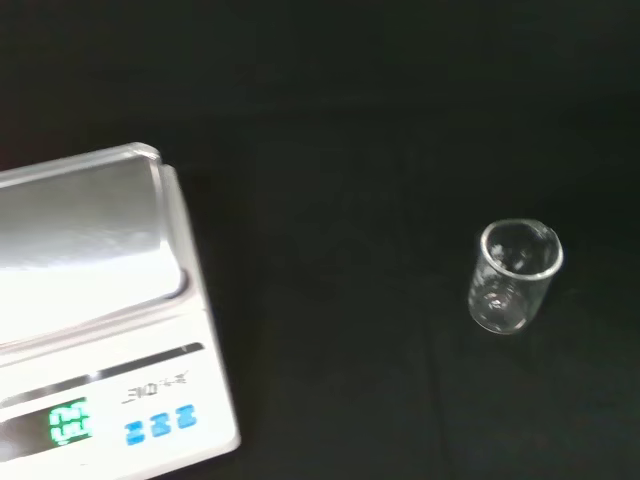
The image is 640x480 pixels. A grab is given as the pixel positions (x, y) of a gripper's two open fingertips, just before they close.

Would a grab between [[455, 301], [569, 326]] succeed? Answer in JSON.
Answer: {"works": false, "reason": "slips"}

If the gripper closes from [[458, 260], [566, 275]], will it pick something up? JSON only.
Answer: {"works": true}

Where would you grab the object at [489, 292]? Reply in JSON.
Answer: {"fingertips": [[462, 251], [567, 286]]}

